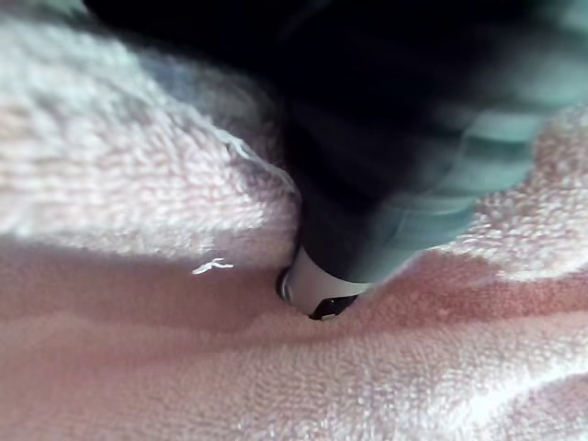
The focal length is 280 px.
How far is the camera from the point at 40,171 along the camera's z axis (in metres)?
0.07

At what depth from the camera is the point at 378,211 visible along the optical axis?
0.230ft

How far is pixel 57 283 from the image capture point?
0.12 meters

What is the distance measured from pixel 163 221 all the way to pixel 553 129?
0.11 metres

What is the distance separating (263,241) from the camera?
8.8 centimetres

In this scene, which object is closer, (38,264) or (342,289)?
(342,289)

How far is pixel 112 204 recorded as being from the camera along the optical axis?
0.08 metres

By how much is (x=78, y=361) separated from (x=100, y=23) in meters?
0.12

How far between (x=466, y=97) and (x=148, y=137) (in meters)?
0.07

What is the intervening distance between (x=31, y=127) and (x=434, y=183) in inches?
3.54

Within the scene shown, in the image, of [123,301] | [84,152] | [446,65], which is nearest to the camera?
[446,65]

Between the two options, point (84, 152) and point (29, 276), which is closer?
point (84, 152)

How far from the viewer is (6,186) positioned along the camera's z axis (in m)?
0.07

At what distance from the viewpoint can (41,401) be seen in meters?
0.10

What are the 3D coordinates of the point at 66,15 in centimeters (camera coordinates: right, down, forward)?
(-5.2, -4.7, 6.0)

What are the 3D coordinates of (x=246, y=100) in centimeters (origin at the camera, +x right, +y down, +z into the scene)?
(-1.6, -3.8, 8.3)

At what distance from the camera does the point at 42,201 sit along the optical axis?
76 mm

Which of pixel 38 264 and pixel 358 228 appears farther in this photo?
pixel 38 264

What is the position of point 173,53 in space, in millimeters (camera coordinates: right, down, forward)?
(-30, -41, 66)

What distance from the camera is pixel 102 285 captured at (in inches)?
4.28

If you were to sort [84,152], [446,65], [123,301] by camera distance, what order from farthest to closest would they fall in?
[123,301], [84,152], [446,65]
